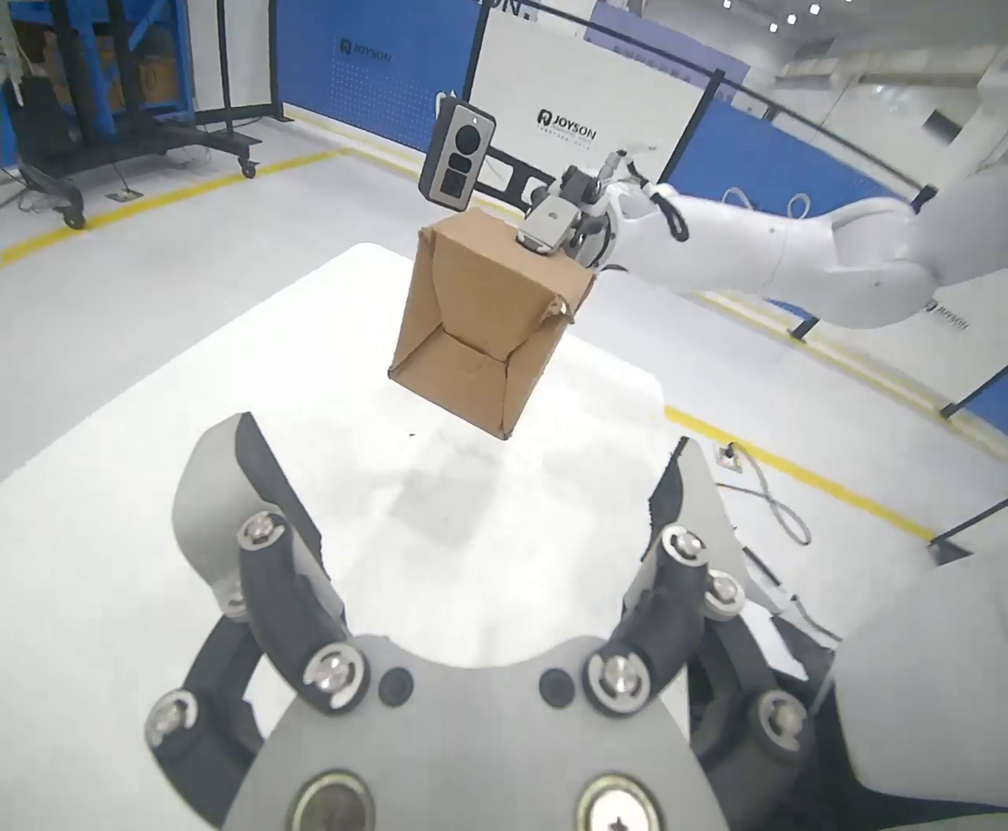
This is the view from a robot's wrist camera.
Input: open gripper how much for the carton at (480, 331)? [millimeters] A rough figure will do. Return JSON.
Output: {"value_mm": 75}
Input: Estimate how far from the lens the carton at (480, 331) is. [millimeters] A rough figure will do. Return JSON.
Output: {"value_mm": 184}
